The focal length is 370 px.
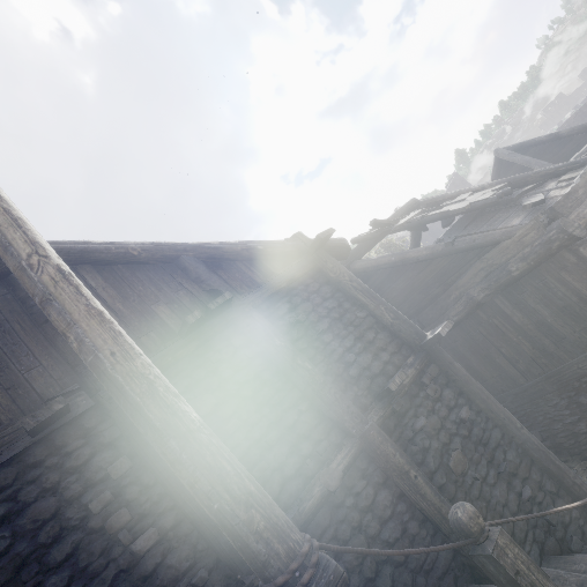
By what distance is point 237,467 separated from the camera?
2.95 m

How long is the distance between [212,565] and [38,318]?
4.02 meters

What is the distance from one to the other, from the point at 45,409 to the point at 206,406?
79.3 inches

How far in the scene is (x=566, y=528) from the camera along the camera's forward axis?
6441 mm

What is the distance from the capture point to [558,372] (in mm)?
8921

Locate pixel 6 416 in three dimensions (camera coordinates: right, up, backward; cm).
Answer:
(-357, -153, -437)

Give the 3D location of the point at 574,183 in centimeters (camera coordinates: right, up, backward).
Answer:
(693, 273, -963)

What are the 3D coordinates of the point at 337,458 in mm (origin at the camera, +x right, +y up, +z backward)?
(634, -2431, -5521)

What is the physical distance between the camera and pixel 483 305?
959 centimetres

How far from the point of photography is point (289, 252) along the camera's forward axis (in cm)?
768

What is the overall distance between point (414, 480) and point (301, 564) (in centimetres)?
353

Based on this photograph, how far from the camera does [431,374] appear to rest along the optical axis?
7.05 metres

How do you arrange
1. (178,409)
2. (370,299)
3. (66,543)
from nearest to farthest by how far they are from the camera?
1. (178,409)
2. (66,543)
3. (370,299)

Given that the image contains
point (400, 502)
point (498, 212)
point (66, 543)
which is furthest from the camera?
point (498, 212)

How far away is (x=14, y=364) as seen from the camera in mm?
4718

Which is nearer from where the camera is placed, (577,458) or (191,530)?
(191,530)

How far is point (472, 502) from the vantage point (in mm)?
5947

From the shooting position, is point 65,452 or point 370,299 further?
point 370,299

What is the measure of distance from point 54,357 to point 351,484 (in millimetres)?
4589

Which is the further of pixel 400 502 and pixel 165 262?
pixel 165 262

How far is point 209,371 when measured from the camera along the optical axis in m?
5.71

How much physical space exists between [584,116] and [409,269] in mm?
47587

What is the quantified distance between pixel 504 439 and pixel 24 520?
743 cm
